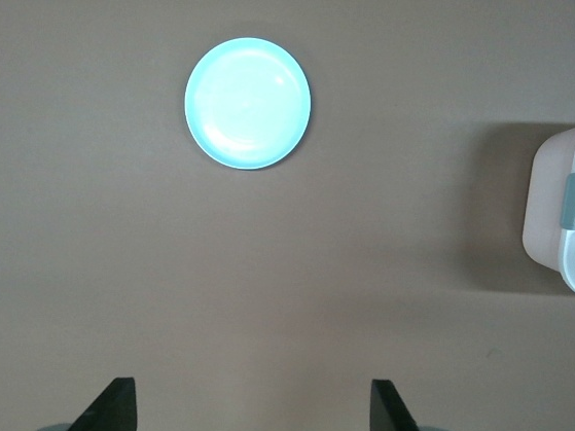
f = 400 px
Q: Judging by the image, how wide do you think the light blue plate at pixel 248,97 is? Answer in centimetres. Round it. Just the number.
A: 18
